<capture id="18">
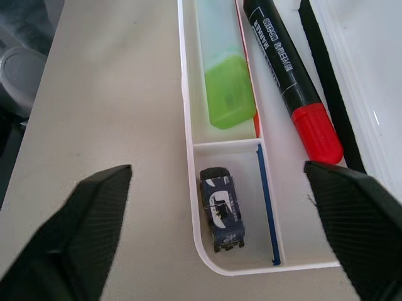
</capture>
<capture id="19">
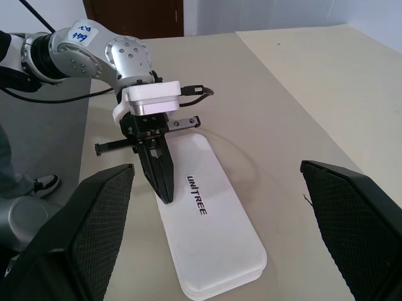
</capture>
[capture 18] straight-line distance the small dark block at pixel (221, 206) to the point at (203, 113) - 0.063 m
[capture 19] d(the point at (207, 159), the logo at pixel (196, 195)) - 0.058 m
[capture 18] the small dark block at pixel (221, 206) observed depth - 0.121 m
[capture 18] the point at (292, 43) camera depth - 0.148 m
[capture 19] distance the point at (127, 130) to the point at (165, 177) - 0.069 m
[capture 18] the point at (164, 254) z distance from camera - 0.129 m
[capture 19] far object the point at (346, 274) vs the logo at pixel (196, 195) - the logo at pixel (196, 195)
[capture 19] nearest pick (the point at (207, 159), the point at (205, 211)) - the point at (205, 211)
